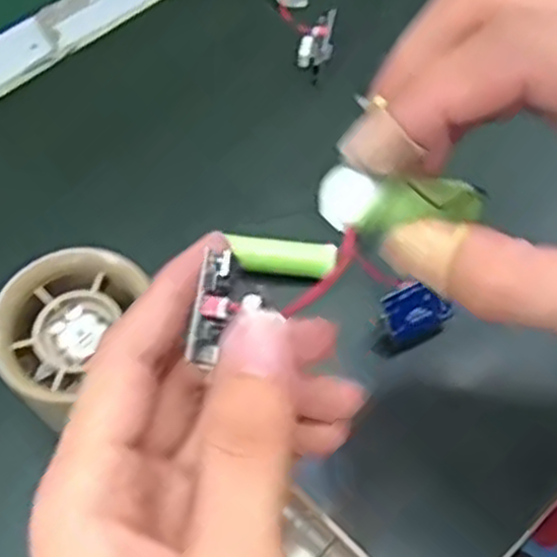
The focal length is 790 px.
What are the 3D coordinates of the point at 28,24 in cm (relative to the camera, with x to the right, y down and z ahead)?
(-13.0, -13.2, 40.7)

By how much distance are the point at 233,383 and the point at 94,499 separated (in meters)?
0.039

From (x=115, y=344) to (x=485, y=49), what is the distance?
107mm

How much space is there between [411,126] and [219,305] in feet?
0.204

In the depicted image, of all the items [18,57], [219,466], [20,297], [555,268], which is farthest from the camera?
[18,57]

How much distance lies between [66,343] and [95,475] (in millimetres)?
112

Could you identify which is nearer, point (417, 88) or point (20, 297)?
point (417, 88)

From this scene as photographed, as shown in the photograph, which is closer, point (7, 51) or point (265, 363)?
point (265, 363)

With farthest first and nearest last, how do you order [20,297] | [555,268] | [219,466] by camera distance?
[20,297] → [555,268] → [219,466]

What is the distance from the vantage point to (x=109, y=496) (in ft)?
0.556

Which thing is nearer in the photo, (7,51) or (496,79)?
(496,79)

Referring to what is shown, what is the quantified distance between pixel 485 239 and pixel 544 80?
39 millimetres

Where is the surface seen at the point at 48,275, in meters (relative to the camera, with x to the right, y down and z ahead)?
(-0.081, -0.001, 0.277)

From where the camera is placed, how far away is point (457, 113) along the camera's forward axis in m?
0.168

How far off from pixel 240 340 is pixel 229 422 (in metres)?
0.019

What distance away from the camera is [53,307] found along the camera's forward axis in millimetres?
275

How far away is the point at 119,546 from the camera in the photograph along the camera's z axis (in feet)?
0.536

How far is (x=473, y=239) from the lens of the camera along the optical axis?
7.20 inches

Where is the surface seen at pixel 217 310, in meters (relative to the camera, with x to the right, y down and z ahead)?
(-0.015, 0.008, 0.191)

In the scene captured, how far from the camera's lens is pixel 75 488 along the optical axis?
16.8cm

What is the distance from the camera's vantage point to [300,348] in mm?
205

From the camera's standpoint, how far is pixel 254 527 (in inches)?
6.11

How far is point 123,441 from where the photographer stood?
0.180 meters
